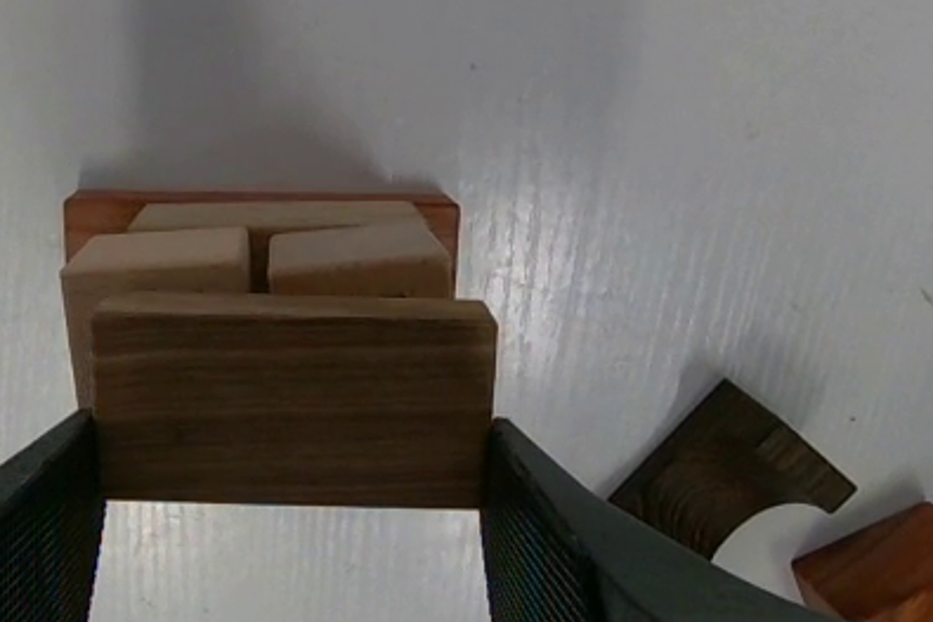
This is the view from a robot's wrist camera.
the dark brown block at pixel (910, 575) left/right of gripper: right
